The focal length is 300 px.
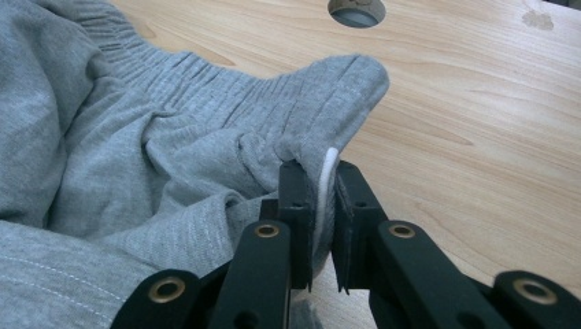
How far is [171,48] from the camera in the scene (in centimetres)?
23.0

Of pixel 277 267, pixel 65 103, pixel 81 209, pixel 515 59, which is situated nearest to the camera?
pixel 277 267

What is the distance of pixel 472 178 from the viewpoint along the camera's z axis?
0.184 meters

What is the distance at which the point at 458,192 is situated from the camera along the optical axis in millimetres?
180

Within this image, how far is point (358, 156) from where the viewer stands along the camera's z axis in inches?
7.47

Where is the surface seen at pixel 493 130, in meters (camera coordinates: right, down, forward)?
(0.139, -0.023, 0.201)

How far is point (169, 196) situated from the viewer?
16.5 centimetres

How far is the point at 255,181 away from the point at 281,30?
0.145 metres

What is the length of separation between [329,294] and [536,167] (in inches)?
6.13

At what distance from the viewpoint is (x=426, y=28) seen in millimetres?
246

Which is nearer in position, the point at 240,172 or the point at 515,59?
the point at 240,172

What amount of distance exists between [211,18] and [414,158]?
0.195 meters

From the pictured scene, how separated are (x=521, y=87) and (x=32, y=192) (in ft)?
1.029

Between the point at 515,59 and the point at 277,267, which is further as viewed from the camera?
the point at 515,59

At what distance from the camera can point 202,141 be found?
17.3cm

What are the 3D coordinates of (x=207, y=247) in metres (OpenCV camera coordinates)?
(-0.029, 0.030, 0.106)

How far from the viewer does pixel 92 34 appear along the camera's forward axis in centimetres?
22.7
